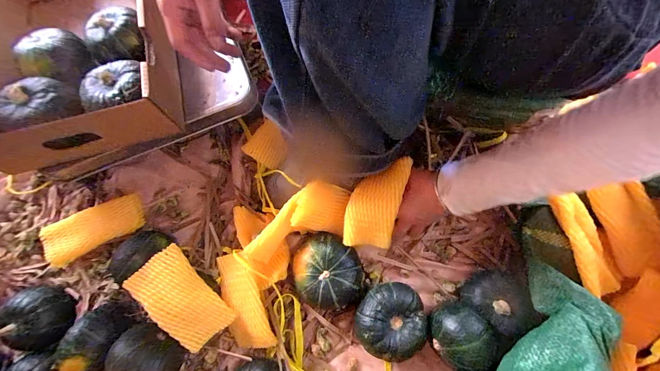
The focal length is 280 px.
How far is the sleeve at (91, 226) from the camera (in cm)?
45.3
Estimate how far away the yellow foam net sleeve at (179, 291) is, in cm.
37.2
